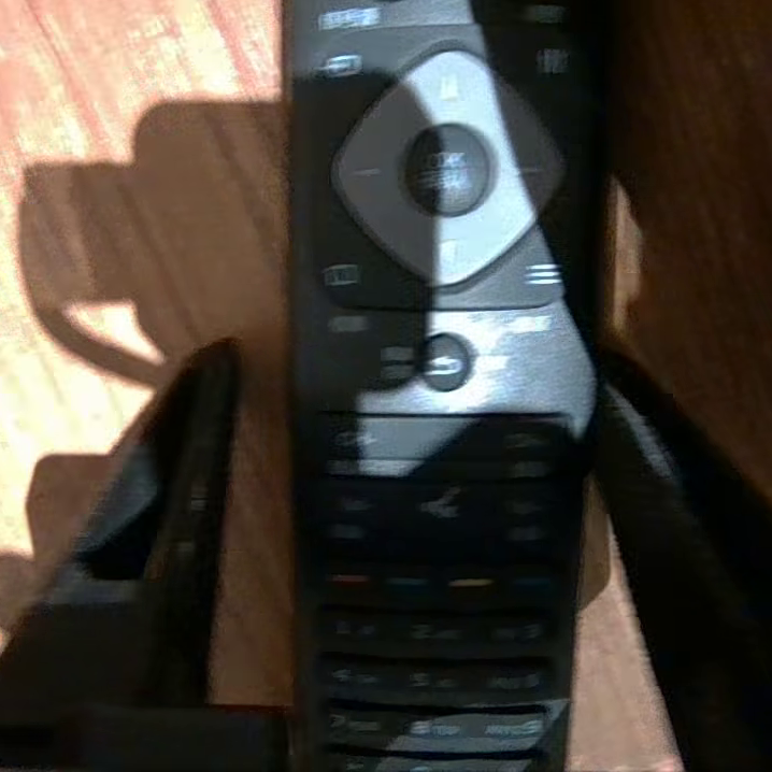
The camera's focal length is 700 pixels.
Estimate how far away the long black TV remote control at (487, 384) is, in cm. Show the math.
True span: about 3.7 cm
Opposite edges: (292, 384), (596, 384)
Span in the image = 596 - 292 = 304 px
Depth = focal length * true span / span in the image = 700 * 3.7 / 304 = 8.5 cm
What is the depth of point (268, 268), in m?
0.129
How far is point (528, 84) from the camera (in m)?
0.077
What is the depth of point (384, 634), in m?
0.091
